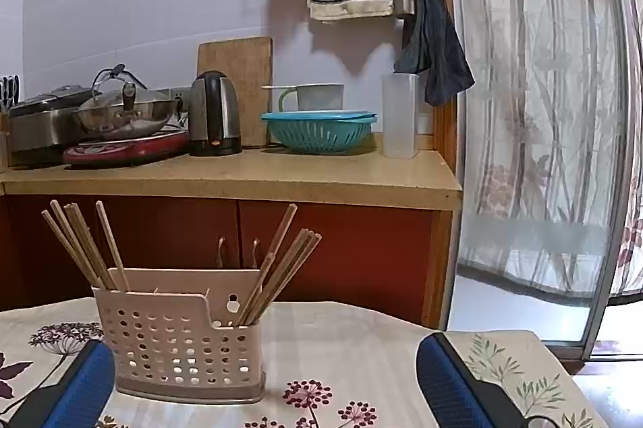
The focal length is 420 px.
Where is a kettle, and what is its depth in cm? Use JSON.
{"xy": [212, 99], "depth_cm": 103.3}
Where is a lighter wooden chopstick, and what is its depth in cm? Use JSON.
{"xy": [254, 294], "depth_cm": 42.5}
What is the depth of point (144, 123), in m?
1.07
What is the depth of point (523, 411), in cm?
38.0
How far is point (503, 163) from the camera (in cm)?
126.8
